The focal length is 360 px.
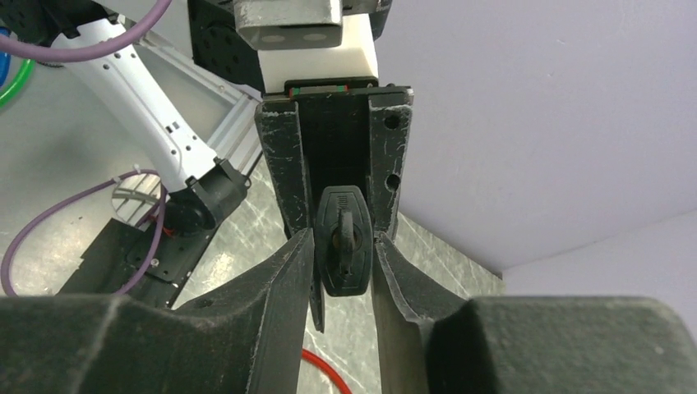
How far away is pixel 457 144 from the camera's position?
0.69m

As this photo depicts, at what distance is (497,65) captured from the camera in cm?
55.7

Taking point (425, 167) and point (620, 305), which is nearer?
point (620, 305)

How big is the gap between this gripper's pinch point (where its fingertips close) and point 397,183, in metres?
0.06

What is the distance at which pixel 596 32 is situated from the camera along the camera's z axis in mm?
490

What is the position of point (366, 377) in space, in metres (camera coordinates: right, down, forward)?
(0.021, 0.315, 0.615)

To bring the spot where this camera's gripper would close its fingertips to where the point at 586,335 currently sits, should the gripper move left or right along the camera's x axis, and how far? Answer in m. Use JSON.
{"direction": "right", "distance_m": 0.026}

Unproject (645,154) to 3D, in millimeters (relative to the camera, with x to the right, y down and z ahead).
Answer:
(501, -70, 608)

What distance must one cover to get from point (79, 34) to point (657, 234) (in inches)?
38.54

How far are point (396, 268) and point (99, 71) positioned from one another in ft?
1.38

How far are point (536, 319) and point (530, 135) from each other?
68.5cm

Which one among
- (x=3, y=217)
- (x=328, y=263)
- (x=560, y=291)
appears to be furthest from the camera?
(x=560, y=291)

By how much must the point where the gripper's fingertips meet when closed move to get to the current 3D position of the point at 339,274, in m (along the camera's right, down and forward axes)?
(-0.002, 0.020, 0.025)

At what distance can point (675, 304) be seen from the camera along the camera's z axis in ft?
2.04

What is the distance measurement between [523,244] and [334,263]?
2.667ft

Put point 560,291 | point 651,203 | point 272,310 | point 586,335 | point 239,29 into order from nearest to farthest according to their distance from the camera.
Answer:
1. point 586,335
2. point 272,310
3. point 239,29
4. point 651,203
5. point 560,291

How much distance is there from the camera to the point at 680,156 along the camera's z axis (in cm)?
59.5

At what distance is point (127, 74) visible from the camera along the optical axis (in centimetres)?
38.5

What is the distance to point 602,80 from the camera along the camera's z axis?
1.756ft

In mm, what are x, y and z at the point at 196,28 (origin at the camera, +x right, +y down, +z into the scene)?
(-120, -126, 268)

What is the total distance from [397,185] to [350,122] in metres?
0.04

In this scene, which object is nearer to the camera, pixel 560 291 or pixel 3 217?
pixel 3 217

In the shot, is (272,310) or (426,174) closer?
(272,310)

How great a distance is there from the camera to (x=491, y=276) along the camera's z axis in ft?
3.05

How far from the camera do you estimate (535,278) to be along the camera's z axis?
2.890 ft

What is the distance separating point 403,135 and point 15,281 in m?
0.50

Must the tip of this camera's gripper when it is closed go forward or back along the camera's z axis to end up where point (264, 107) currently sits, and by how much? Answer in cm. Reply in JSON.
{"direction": "forward", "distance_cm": 2.2}
